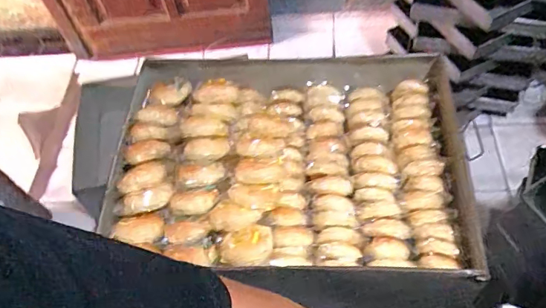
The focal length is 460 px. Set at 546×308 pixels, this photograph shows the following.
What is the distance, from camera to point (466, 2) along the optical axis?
1432 millimetres

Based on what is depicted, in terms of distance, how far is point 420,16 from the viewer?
5.013 feet

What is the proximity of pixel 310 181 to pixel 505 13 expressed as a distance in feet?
3.267

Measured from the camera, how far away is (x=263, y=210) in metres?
0.824

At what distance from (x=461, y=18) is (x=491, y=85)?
0.915ft

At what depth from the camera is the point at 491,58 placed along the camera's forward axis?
4.974ft

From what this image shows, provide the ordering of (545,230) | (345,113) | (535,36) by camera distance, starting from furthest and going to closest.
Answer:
(535,36) > (345,113) > (545,230)

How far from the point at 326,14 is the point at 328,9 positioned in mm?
39

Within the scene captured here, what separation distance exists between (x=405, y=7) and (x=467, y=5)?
0.259 meters

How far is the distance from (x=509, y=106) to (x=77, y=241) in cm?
163.4

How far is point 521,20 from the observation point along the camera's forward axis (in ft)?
4.758

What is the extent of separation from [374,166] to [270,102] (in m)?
0.269

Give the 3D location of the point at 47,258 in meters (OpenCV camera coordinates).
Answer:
(-0.148, 0.070, 0.312)

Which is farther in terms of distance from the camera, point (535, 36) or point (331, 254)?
point (535, 36)

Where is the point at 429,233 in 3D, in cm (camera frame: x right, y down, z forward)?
(28.2, 14.4, 80.3)

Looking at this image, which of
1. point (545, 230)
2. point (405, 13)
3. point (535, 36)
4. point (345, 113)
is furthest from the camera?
point (405, 13)

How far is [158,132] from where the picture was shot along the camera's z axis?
916 mm

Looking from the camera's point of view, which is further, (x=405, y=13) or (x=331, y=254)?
(x=405, y=13)

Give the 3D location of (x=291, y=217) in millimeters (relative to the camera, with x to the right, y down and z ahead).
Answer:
(36, 119, 849)

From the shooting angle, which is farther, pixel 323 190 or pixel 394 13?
pixel 394 13

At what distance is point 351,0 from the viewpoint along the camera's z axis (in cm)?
171.3

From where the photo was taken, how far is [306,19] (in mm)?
1799

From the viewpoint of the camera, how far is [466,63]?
1.583 metres
